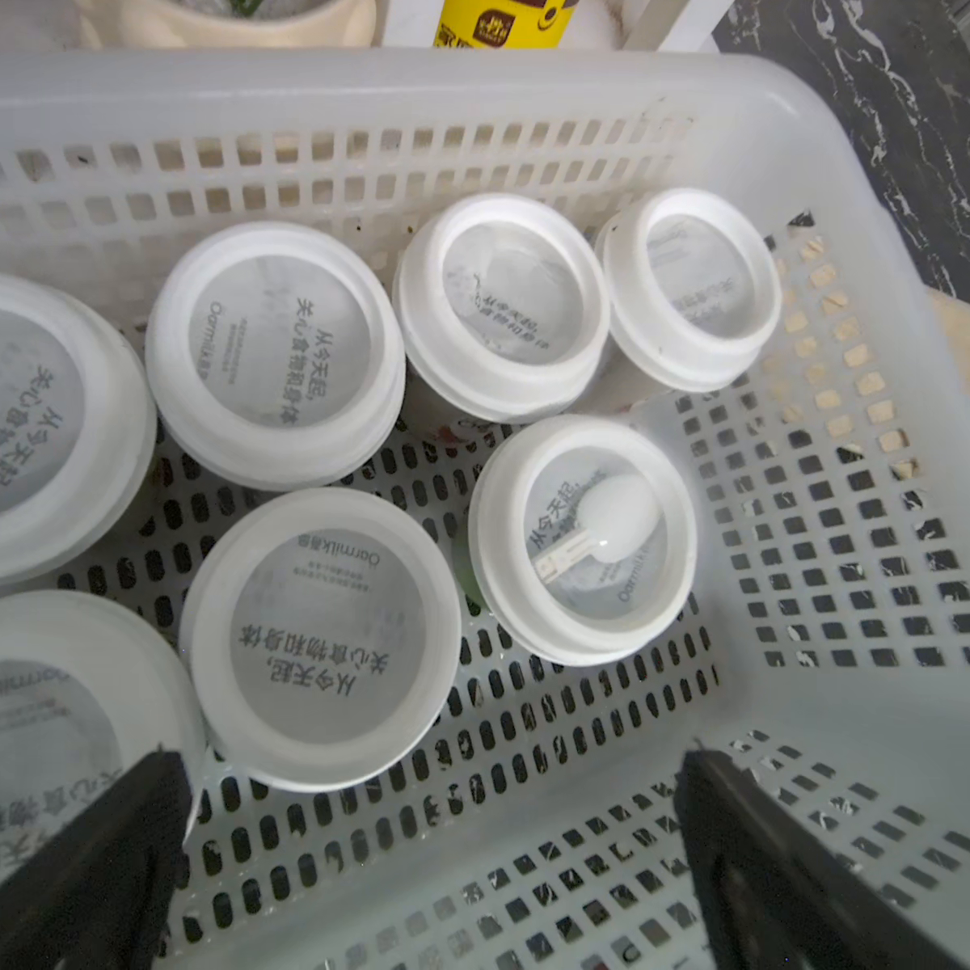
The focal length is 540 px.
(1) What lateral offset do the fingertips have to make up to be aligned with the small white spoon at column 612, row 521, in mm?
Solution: Close to 54mm to the right.
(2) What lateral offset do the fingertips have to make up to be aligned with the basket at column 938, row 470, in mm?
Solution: Close to 171mm to the right.
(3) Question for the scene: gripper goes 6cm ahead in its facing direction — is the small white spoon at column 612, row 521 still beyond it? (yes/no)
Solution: yes
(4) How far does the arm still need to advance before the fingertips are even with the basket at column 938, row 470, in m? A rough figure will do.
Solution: About 0.10m.
